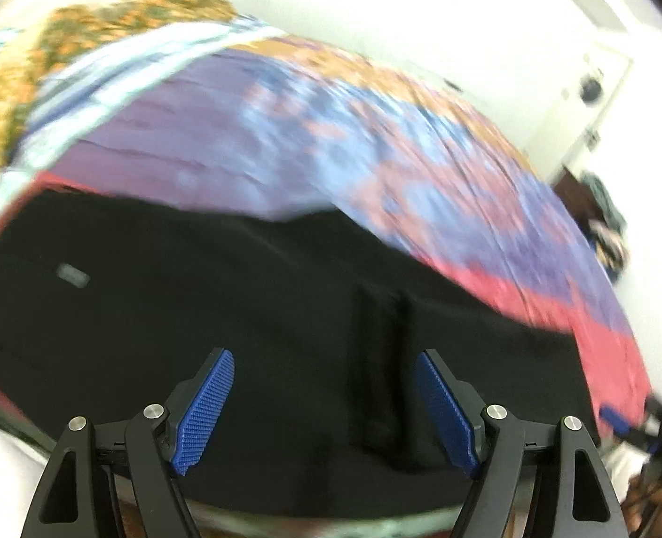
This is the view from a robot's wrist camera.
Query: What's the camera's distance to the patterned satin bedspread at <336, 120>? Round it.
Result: 48 centimeters
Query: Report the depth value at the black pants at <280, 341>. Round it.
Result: 19 centimeters
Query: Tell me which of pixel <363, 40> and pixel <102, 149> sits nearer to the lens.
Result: pixel <102, 149>
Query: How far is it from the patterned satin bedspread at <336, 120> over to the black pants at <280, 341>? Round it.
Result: 44 centimeters
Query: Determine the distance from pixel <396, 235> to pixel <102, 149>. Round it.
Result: 38 centimeters
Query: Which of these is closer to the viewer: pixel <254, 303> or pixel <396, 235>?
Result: pixel <254, 303>
